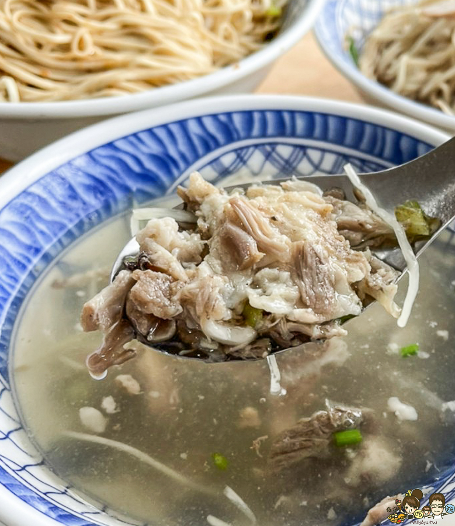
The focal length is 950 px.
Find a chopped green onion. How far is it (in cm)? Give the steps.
Position in the image: (415, 220)
Edge pixels: (396, 207), (433, 232)
Size in pixels = sqrt((433 - 396)**2 + (232 - 207)**2) = 45 px
Physical size ~ 1.0 cm
Depth = focal length * physical size / size in pixels = 950 * 1.0 / 45 = 21.1 cm
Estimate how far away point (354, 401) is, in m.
0.211
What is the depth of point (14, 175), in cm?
22.1
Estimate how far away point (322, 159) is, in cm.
25.0
